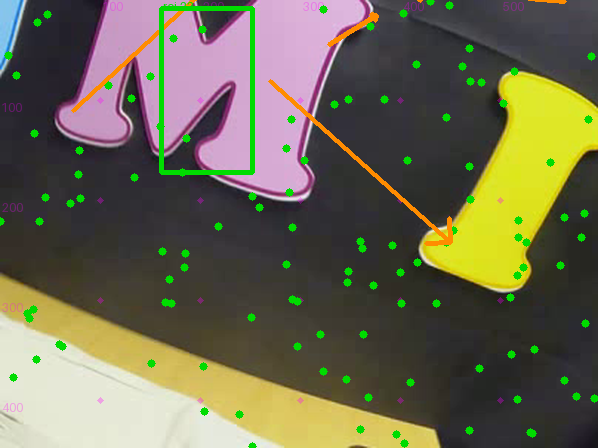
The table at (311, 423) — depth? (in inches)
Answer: About 24.3 inches.
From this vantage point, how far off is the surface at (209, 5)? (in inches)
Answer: About 20.0 inches.
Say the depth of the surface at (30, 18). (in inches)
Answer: About 20.9 inches.
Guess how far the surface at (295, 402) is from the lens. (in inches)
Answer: About 26.1 inches.
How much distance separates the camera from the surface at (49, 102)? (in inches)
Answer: About 22.6 inches.
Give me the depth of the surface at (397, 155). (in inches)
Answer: About 21.6 inches.
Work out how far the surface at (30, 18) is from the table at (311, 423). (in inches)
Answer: About 30.2 inches.
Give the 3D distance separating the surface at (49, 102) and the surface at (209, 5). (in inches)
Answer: About 10.6 inches.
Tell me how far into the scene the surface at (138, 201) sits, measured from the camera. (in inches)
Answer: About 24.0 inches.
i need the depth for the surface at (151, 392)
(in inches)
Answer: About 21.7 inches.
